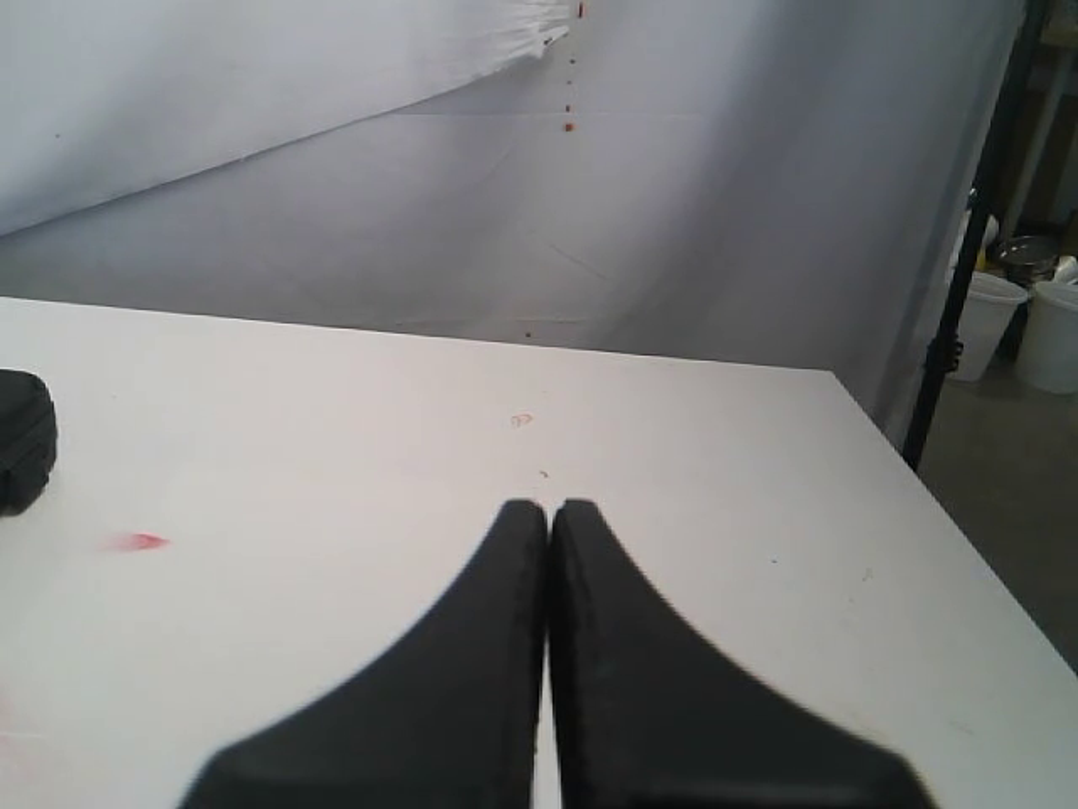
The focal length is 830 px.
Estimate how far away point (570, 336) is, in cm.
101.5
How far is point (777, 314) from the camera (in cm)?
102.3
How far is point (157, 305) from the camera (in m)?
0.970
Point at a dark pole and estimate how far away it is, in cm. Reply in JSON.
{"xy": [1001, 130], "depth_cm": 91.0}
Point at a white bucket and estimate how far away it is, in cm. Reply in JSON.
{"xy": [1050, 344], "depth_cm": 257.7}
